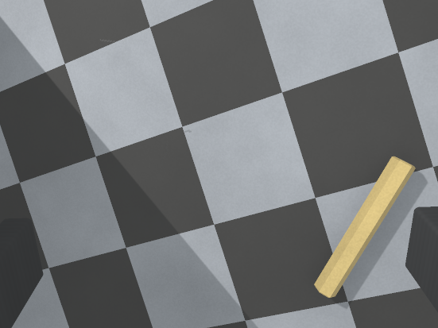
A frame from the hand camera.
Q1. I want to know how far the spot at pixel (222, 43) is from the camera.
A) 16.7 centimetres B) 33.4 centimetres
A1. A

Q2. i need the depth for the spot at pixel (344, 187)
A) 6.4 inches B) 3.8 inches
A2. A

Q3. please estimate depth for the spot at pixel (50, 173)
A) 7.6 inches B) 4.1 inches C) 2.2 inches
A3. A

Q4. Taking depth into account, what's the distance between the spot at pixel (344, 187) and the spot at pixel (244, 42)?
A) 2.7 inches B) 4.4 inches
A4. A

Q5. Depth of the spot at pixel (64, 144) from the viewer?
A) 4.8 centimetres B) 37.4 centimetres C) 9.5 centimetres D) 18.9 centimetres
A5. D

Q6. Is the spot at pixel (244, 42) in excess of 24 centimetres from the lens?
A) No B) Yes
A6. A

